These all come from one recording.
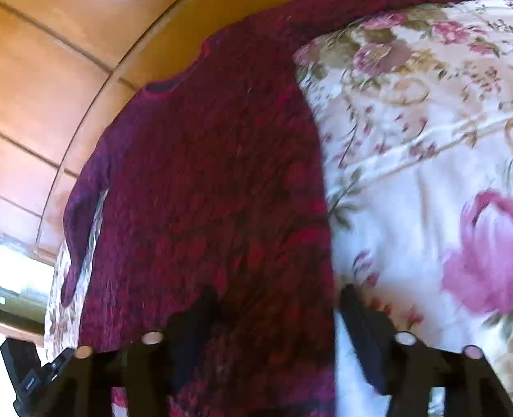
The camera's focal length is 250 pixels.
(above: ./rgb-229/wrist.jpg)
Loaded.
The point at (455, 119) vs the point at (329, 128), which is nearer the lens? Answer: the point at (455, 119)
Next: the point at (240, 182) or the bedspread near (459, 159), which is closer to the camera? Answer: the bedspread near (459, 159)
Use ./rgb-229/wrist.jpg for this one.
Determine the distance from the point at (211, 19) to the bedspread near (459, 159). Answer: 48.0 cm
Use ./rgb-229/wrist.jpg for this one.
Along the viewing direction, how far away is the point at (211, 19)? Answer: 37.8 cm
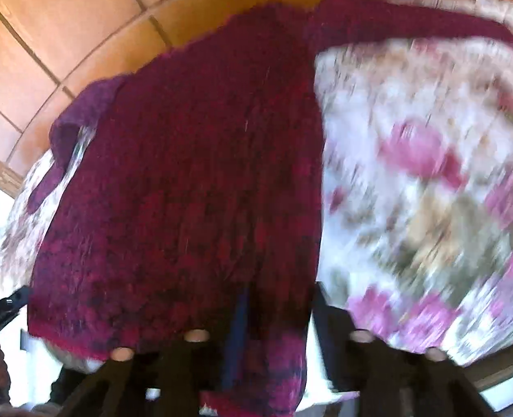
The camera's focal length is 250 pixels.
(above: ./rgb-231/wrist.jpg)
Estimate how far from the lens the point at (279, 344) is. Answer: 10.9 cm
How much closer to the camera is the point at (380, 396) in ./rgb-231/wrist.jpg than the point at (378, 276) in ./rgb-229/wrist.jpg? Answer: 6.9 cm
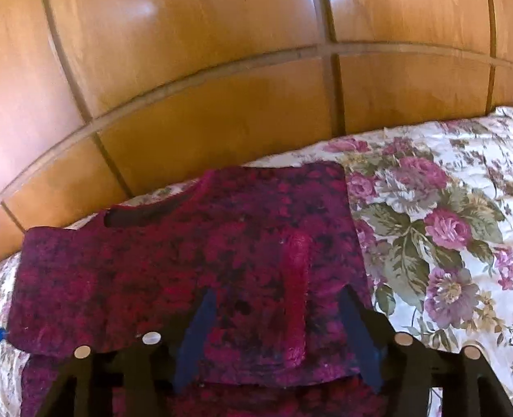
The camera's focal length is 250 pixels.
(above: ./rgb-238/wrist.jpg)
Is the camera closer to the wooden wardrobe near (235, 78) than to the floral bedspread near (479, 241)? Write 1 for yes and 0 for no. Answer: 0
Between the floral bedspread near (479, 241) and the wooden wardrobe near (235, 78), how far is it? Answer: 36.6 cm
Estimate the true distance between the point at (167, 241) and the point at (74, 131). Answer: 32.5 cm
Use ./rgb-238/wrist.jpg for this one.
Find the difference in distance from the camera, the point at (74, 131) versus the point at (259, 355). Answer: 21.0 cm
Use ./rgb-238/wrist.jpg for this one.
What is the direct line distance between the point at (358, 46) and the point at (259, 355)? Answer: 40.5 cm
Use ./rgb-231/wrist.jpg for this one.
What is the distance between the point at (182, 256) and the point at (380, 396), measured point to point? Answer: 14.6 cm
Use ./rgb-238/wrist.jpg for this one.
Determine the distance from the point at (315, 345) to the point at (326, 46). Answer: 37.1 cm
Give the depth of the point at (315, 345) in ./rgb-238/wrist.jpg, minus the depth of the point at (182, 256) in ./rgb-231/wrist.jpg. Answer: -3.7 cm
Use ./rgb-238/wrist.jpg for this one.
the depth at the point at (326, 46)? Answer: 30.3 cm
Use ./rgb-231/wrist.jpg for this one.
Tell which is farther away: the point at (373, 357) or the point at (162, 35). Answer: the point at (162, 35)
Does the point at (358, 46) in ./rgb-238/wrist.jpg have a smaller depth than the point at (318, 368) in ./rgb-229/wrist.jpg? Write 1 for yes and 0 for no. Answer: 0
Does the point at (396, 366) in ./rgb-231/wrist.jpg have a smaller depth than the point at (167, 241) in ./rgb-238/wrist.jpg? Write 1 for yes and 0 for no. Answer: 1
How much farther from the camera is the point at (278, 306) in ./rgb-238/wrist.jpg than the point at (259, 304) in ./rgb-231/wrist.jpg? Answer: 2.1 cm
